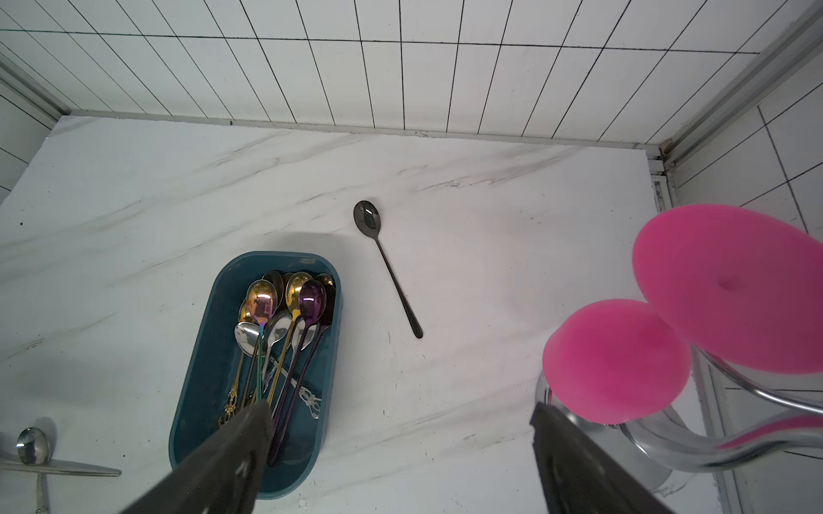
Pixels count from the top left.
- If the photo were mistakenly rotated 180 degrees and then flipped left-to-right, which side of centre would the pink goblet be on, right or left?
- right
- After a horizontal flip of this frame, like a selfie preview, where would the pink goblet appear: right or left?
- left
